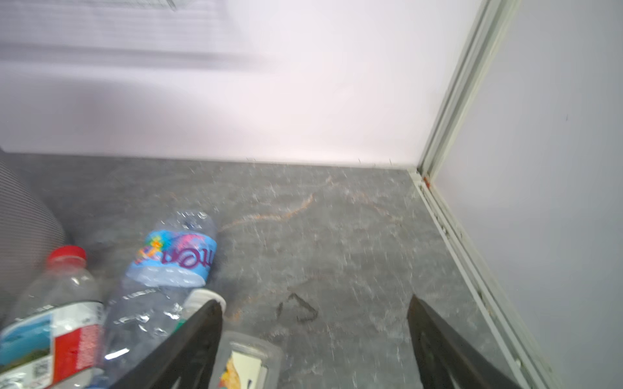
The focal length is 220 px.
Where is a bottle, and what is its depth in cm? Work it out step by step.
Pixel: (169, 268)
Edge pixels: (120, 283), (179, 318)
Size in the image = √((179 − 120)² + (318 − 283)²) = 69 px
True size ≈ 7.6 cm
Distance = focal length × true size ÷ size in the image = 220 × 7.6 ÷ 69 = 24.2 cm
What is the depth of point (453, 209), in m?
0.417
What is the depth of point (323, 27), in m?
0.364
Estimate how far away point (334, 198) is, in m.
0.417
